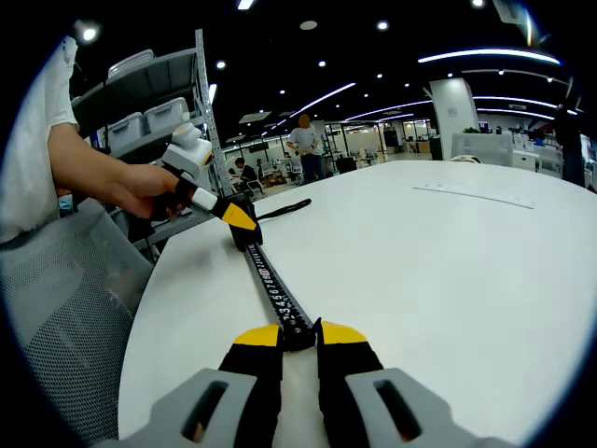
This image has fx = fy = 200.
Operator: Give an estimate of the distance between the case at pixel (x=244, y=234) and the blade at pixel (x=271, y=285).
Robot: Just about 13.5 centimeters.
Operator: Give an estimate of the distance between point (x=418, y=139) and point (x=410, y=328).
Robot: Just about 644.6 centimeters.
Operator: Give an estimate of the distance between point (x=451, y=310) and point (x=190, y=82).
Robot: Just about 193.0 centimeters.
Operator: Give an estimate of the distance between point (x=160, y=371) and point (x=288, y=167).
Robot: Just about 572.6 centimeters.
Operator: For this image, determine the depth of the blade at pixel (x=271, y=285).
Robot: That's 17.0 centimeters.
